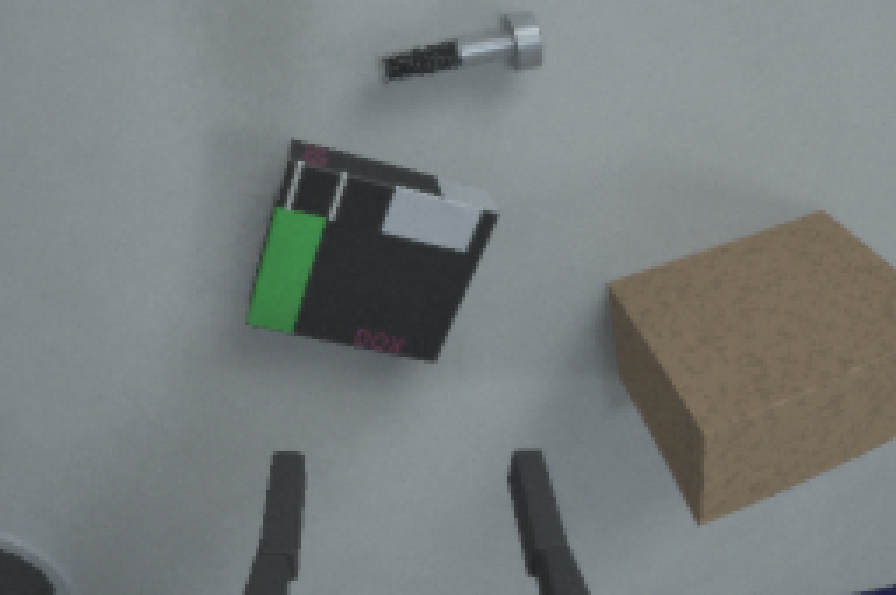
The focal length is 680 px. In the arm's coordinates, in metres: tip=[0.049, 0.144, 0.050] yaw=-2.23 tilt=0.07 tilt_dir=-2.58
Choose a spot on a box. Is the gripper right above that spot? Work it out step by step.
Box: pixel (369, 253)
Where the gripper would land: (377, 273)
Error right in the image ~ -0.003 m
Error up in the image ~ 0.007 m
Image right, in the arm's axes = (cos(yaw), sin(yaw)) = (cos(-2.23), sin(-2.23)) = (-0.612, -0.790)
Image up, in the arm's axes = (-sin(yaw), cos(yaw)) = (0.790, -0.612)
Move = error right * image right + error up * image up = -0.003 * (-0.612, -0.790) + 0.007 * (0.790, -0.612) = (0.007, -0.002) m
Goal = tip + move = (0.049, 0.144) + (0.007, -0.002) = (0.056, 0.142) m
Distance to move = sqrt(0.007**2 + (-0.002)**2) = 0.007 m
Lined up (within 0.02 m)? 0.007 < 0.02, so yes
